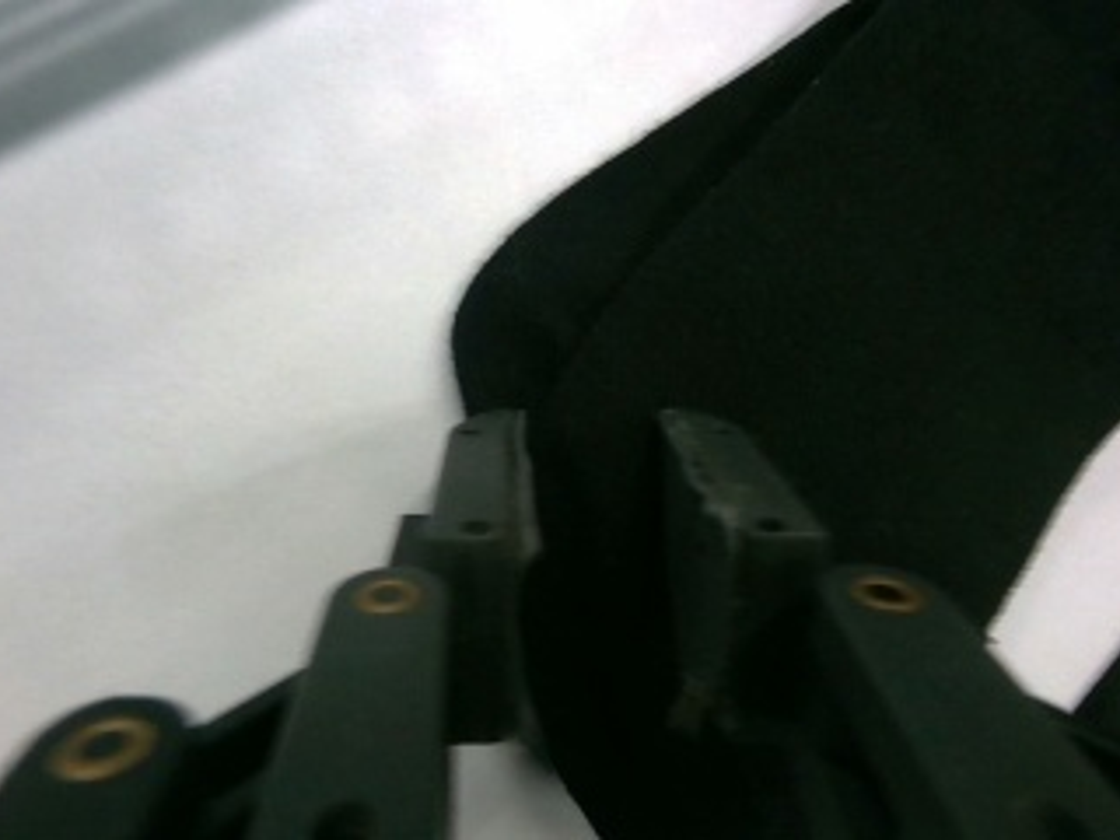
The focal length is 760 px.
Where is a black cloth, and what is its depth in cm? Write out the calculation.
Position in the image: (901, 260)
Edge pixels: (657, 134), (1042, 531)
Size in the image = sqrt((1042 - 657)^2 + (531 - 134)^2) = 553 px
Physical size ≈ 8.6 cm
Depth = focal length * physical size / size in the image = 760 * 8.6 / 553 = 11.8 cm
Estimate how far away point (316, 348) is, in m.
0.106
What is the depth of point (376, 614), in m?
0.065
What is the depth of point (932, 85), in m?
0.125
